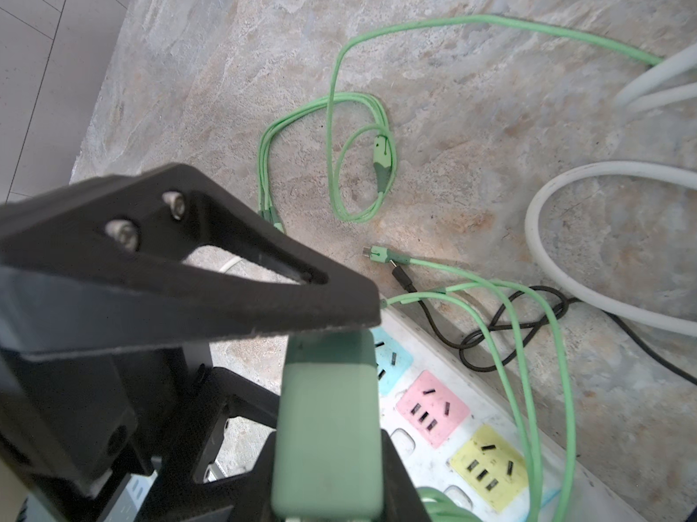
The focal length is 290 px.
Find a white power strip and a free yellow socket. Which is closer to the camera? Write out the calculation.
White power strip: at (595, 502), depth ≈ 14.8 cm
Free yellow socket: at (486, 453), depth ≈ 17.3 cm
Comparison: 14.8 < 17.3
Closer: white power strip
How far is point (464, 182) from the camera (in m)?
0.21
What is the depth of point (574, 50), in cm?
18.6
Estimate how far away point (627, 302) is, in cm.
17.0
